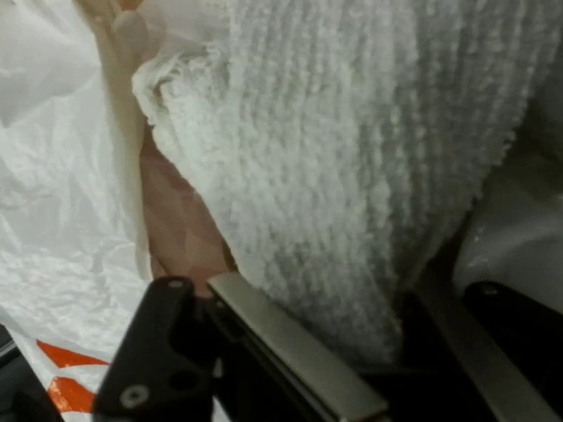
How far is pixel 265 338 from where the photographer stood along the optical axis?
97mm

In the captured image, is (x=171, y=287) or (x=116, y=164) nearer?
(x=171, y=287)

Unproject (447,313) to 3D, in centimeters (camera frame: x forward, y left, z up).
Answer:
(11.1, -4.2, -2.6)

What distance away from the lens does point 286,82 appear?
0.11m

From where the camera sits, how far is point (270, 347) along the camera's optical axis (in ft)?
0.31

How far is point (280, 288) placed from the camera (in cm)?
11.8

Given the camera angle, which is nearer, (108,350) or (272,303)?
(272,303)

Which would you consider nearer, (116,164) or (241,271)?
(241,271)

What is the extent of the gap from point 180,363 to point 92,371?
144mm

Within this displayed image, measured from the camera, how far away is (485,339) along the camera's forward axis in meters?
0.10

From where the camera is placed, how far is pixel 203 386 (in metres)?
0.09

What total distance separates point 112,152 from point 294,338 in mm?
110

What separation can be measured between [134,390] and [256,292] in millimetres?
45

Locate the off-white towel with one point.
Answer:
(329, 176)

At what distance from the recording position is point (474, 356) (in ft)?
0.32

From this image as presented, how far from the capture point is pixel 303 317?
0.12 m

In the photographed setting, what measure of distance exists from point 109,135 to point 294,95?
0.288 feet

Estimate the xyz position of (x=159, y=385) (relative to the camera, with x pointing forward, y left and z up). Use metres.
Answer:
(0.085, 0.024, -0.035)
